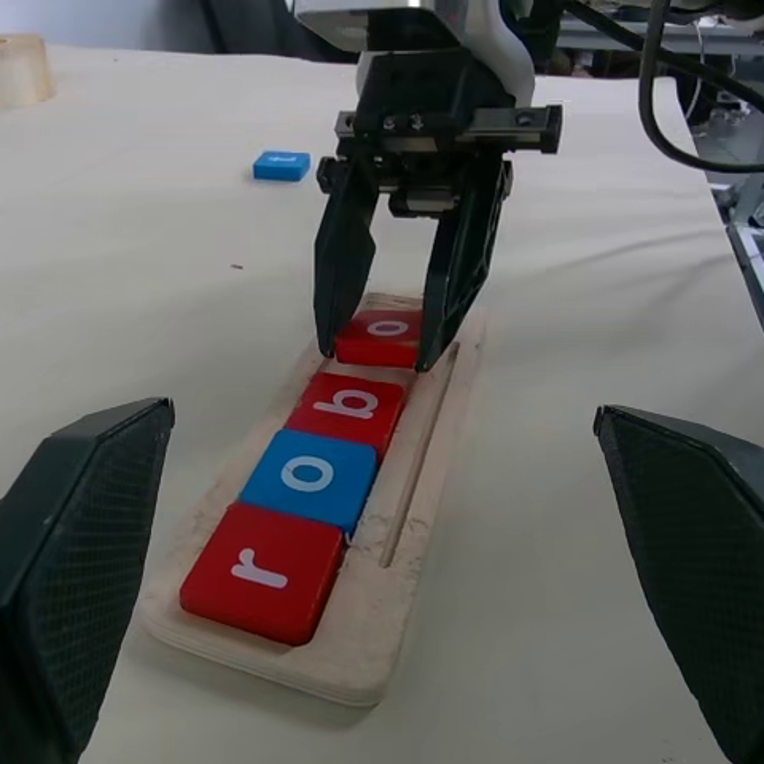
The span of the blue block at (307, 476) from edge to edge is 3.0 cm.
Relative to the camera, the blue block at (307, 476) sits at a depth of 16.1 cm.
